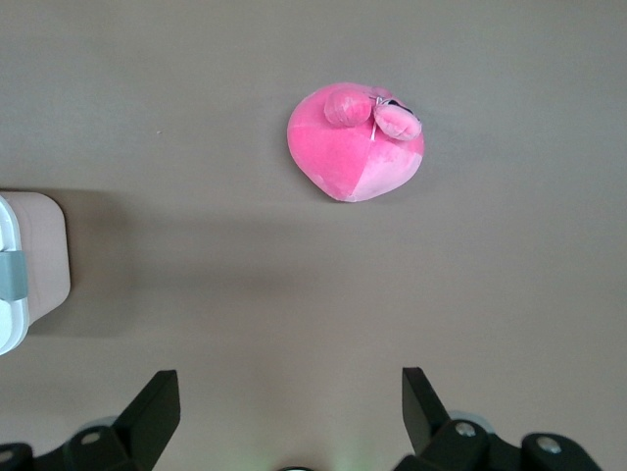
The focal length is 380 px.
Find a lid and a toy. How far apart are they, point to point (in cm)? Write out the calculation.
Lid: at (14, 282), depth: about 48.4 cm
Toy: at (356, 139), depth: about 44.6 cm
Gap across the image: about 46.9 cm
Depth gap = 48.4 - 44.6 = 3.8 cm
Total distance = sqrt(gap across the image^2 + depth gap^2) = sqrt(46.9^2 + 3.8^2) = 47.1 cm
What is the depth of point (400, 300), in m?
0.630
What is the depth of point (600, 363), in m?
0.638
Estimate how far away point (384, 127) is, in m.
0.418
